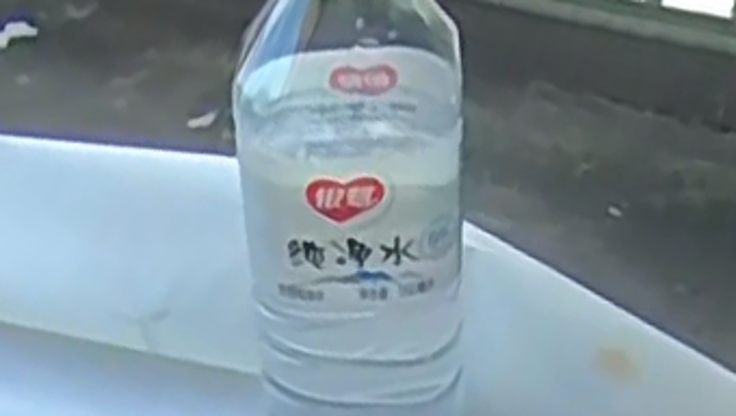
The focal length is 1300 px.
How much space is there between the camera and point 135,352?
1.569ft

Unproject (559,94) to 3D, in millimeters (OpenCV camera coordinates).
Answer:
(294, -174, 1997)

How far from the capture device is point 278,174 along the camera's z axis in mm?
337

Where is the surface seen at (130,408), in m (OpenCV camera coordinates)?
(-0.085, 0.072, 0.467)

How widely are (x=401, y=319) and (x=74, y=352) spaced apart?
0.18 metres

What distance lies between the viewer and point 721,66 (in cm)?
175.8

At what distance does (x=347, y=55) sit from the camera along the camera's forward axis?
0.38 metres

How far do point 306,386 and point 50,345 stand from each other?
0.15 metres

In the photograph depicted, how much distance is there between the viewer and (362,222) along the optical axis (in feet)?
1.11

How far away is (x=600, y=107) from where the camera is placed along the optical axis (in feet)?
6.30

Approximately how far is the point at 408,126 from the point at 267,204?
5.9 cm

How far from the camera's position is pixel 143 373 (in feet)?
1.56

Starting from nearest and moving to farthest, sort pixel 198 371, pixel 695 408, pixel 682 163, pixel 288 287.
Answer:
1. pixel 288 287
2. pixel 695 408
3. pixel 198 371
4. pixel 682 163

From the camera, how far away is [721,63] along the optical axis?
5.758 ft

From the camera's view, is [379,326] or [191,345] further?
[191,345]

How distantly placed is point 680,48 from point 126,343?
1.44m

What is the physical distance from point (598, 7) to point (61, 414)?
1.52 meters

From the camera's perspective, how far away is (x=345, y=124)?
0.39m

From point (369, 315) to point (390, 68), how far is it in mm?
74

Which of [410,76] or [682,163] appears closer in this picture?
[410,76]

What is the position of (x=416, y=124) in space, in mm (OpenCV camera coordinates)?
(14, -24, 381)

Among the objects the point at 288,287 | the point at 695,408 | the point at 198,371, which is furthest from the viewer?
the point at 198,371

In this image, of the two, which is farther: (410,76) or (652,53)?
(652,53)
